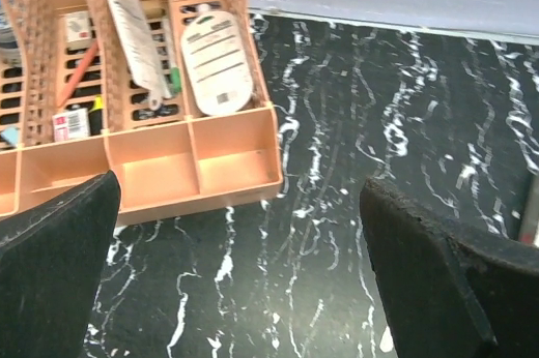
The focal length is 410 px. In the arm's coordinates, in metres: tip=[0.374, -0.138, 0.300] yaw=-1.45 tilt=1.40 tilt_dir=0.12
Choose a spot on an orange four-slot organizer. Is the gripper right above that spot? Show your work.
Orange four-slot organizer: at (125, 165)
Where the gripper would land: (232, 302)
Gap right in the image: about -0.116 m
Gap up in the image: about 0.130 m
Image right, in the arm's axes = (cos(yaw), sin(yaw)) = (cos(-1.45), sin(-1.45)) = (0.121, -0.993)
Image up, in the arm's axes = (-sin(yaw), cos(yaw)) = (0.993, 0.121)
Move = gap right * image right + gap up * image up = -0.116 * (0.121, -0.993) + 0.130 * (0.993, 0.121) = (0.115, 0.131) m
Target = tip + move = (0.374, -0.138) + (0.115, 0.131) = (0.489, -0.007) m
Distance to move = sqrt(0.115^2 + 0.131^2) = 0.174 m
Lined up (within 0.02 m)? 0.174 >= 0.02, so no
